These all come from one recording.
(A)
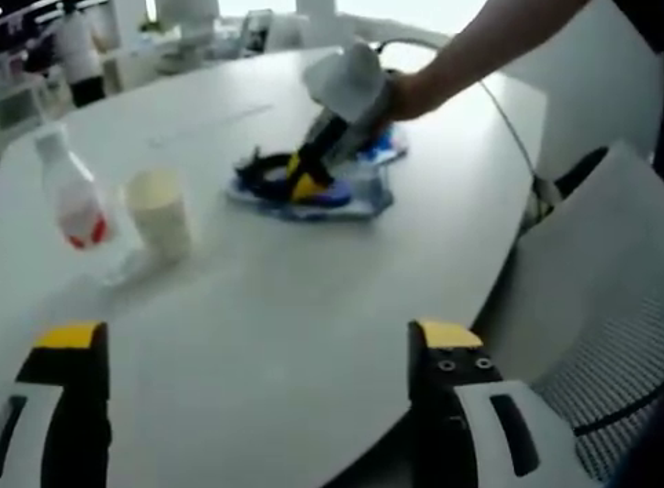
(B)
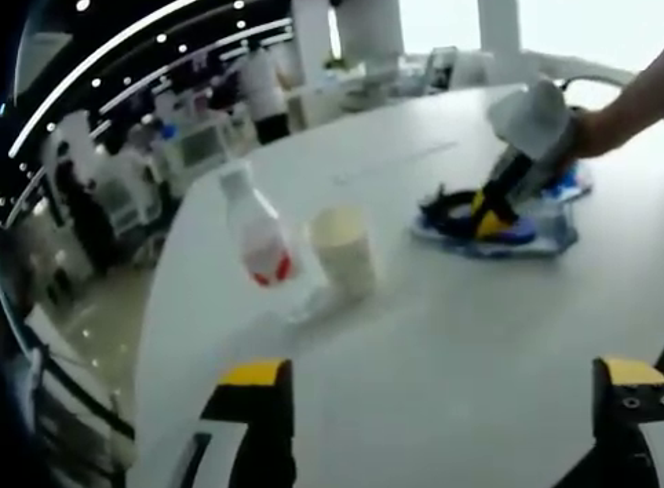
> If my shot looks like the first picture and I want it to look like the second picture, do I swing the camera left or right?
left
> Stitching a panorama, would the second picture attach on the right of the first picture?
no
